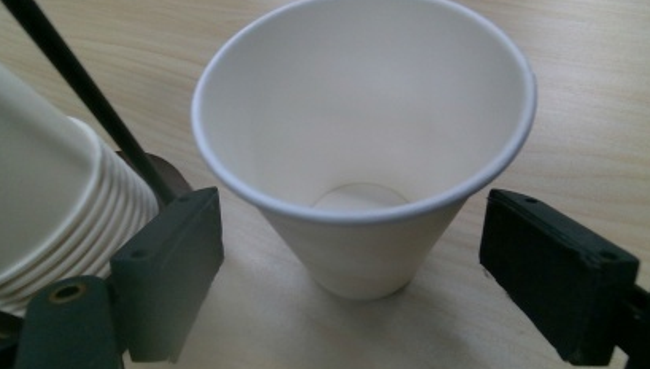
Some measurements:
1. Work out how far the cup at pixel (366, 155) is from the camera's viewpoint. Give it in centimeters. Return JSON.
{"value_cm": 14.8}
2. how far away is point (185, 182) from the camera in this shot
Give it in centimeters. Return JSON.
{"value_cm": 17.9}
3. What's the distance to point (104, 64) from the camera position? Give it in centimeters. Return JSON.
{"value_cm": 25.6}
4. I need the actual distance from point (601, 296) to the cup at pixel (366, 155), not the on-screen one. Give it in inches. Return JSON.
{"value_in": 3.8}
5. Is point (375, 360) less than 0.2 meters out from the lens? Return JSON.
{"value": true}
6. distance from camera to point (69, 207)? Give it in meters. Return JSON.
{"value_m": 0.108}
